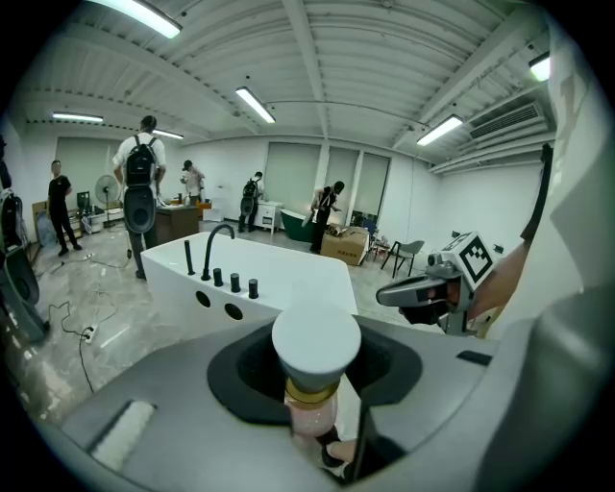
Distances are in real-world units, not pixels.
Question: Quick check: how far is the spot at pixel x=392, y=145 from the spot at pixel x=410, y=227? A rough figure will do.
Answer: 216 centimeters

Question: Is it more than 800 centimeters from the camera to the spot at pixel x=247, y=202?
Answer: no

Question: the spot at pixel x=234, y=204 further from lens than the spot at pixel x=392, y=145
Answer: yes

Question: Find the distance between the spot at pixel x=195, y=135 and the camera. A rough figure will do.
Answer: 312 centimeters

